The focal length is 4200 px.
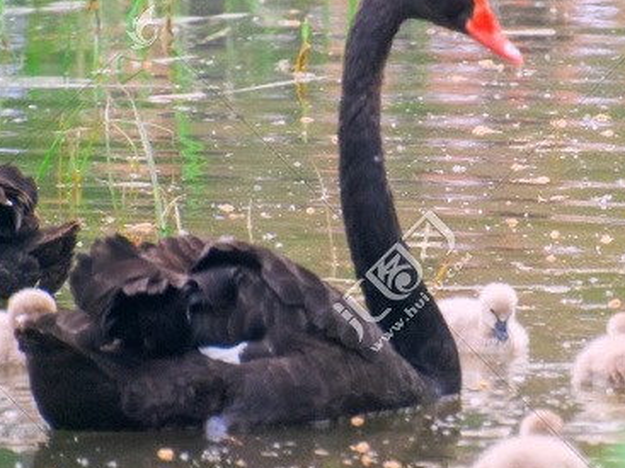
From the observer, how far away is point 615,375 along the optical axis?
1131 centimetres

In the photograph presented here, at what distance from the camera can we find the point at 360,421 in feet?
37.7

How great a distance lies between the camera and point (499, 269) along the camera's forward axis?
1374 centimetres

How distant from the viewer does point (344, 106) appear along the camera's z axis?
12.2m

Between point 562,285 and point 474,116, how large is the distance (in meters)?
4.57

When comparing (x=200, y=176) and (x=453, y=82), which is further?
(x=453, y=82)

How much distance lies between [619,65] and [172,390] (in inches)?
339

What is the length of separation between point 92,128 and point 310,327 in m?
5.61

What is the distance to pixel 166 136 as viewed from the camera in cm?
1704

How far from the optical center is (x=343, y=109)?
485 inches

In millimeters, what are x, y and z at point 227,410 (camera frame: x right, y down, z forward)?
(-226, 470, 11143)

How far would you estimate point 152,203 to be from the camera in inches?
594

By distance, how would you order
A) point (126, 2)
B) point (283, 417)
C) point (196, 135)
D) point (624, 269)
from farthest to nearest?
point (126, 2) > point (196, 135) > point (624, 269) > point (283, 417)

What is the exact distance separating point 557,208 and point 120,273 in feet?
14.0

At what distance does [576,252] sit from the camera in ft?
45.9

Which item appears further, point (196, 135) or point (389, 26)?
point (196, 135)

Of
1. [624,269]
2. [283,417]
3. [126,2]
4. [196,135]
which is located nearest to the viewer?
[283,417]

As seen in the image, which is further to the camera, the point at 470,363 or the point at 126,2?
the point at 126,2

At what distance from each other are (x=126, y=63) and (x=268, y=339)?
8.01m

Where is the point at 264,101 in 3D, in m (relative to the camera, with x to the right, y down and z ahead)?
(-0.21, -0.57, 18.17)

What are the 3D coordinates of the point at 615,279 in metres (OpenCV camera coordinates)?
(0.97, 0.15, 13.42)

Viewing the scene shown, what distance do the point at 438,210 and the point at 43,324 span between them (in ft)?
14.6

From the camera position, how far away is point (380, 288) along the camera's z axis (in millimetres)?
11951
